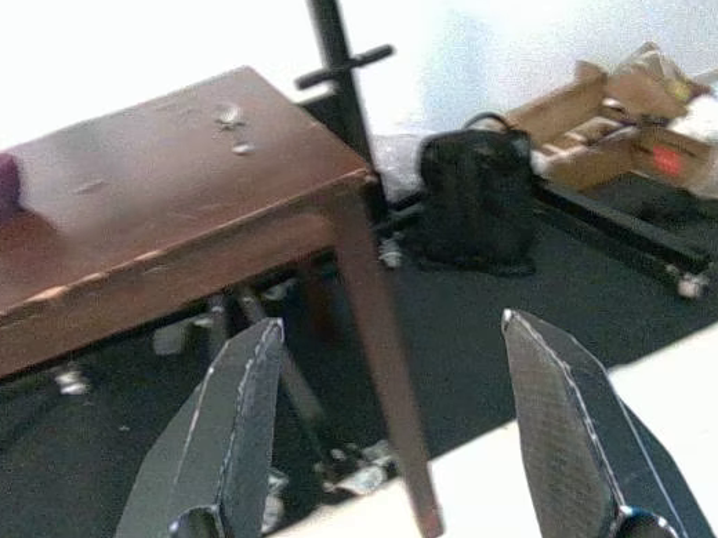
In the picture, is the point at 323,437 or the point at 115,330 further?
the point at 323,437

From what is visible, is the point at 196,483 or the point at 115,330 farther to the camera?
the point at 115,330

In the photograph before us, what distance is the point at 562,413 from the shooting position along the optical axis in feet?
0.275

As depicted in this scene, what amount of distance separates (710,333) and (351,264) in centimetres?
87.0

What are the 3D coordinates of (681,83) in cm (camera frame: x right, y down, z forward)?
(86.8, -50.1, 151.0)

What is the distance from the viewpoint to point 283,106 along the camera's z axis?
77.6cm

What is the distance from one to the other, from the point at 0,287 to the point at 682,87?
5.354ft

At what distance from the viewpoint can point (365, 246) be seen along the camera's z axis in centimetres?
58.4

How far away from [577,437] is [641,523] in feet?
0.045

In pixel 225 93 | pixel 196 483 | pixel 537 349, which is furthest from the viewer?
pixel 225 93

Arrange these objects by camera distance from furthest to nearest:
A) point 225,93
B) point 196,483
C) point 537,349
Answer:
point 225,93
point 537,349
point 196,483

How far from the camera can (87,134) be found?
2.971 feet

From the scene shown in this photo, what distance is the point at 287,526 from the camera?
983 millimetres

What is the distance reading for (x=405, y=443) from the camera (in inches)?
29.95

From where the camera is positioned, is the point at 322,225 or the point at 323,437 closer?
the point at 322,225

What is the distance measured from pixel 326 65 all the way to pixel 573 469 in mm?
1271

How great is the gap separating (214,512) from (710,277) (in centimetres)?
129.9

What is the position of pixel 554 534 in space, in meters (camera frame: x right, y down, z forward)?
(0.030, 0.041, 0.087)

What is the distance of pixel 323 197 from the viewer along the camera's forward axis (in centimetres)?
53.8

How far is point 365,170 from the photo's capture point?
21.36 inches

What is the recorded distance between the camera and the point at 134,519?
0.069 m

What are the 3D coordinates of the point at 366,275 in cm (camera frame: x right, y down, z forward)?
(0.8, 0.6, 60.4)
